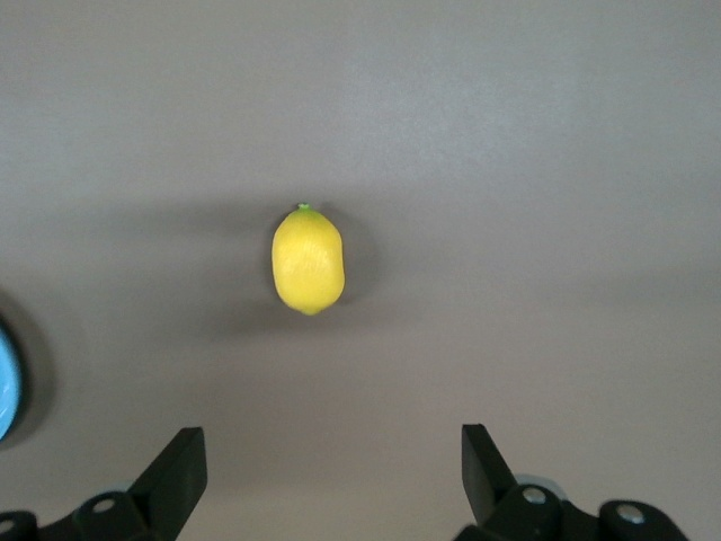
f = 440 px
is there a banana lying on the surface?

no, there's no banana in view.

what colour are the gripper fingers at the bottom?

black

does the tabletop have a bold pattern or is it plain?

it's plain, with no bold pattern on it.

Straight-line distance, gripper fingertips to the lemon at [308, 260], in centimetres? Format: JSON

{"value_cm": 20}

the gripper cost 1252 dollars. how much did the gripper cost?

it cost 1252 dollars.

